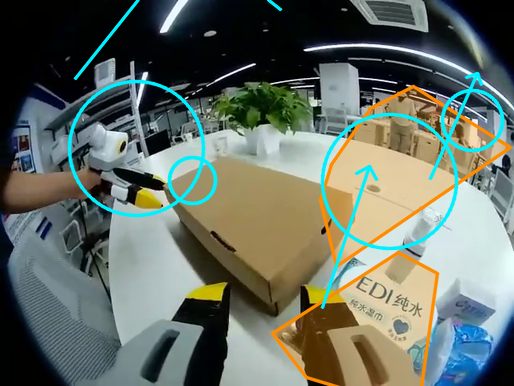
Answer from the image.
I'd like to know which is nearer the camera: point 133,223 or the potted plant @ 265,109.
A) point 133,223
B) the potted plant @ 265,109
A
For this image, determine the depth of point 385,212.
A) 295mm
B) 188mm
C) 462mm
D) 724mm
A
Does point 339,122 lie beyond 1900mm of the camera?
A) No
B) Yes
B
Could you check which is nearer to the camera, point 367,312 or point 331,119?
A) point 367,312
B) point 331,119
A
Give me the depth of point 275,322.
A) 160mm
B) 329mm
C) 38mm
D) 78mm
A
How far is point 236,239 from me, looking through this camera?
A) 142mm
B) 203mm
A
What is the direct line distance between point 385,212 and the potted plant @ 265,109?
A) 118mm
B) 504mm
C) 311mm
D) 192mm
B
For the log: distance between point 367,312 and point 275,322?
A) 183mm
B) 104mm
B
